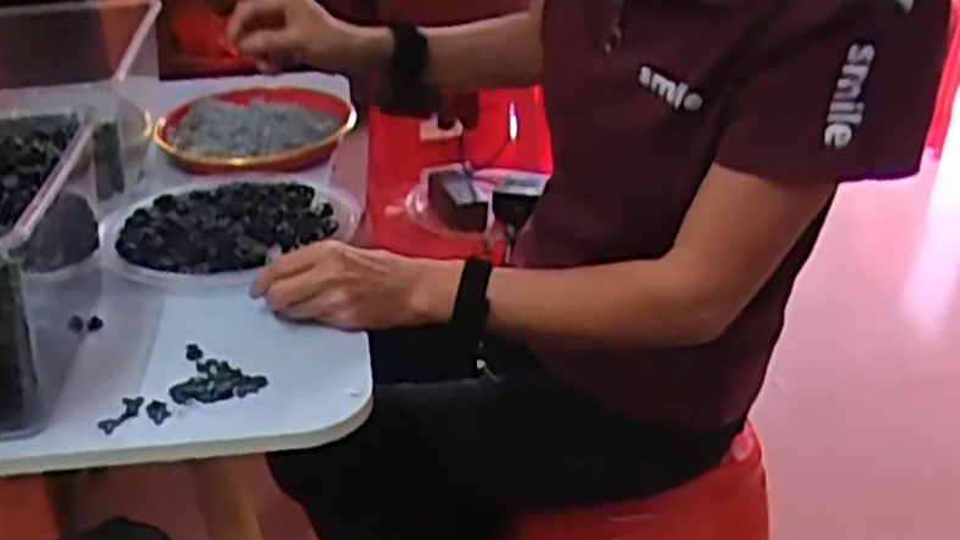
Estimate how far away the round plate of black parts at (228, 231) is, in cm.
91.6
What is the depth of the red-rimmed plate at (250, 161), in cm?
113.9
